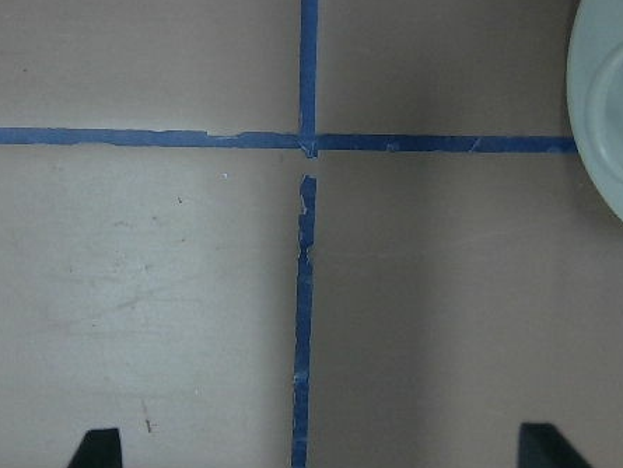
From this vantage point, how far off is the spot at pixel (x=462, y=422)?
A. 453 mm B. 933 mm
A
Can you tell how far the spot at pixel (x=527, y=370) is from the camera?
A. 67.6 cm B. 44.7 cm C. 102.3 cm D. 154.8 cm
B
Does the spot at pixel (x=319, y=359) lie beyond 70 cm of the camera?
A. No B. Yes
A
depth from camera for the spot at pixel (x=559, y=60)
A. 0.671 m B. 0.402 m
B
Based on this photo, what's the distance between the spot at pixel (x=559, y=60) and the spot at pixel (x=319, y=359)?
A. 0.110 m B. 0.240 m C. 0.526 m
B
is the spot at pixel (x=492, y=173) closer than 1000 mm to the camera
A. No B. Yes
B
